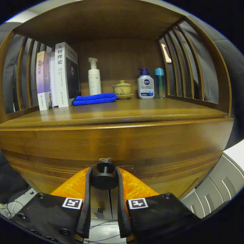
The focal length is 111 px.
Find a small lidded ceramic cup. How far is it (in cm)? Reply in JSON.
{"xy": [122, 88], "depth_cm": 37.6}
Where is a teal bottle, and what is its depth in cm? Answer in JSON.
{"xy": [159, 82], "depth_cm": 35.8}
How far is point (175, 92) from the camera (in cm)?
36.3
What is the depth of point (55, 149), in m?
0.17
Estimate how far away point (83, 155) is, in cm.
16.4
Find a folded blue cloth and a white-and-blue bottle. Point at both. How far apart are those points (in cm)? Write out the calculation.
Folded blue cloth: at (94, 99), depth ≈ 32.8 cm
White-and-blue bottle: at (145, 84), depth ≈ 36.6 cm
Offset in the image plane ≈ 20.1 cm
Depth offset = 36.6 − 32.8 = 3.8 cm
Distance = √(offset in the image plane² + depth offset²) = √(20.1² + 3.8²) = 20.5 cm
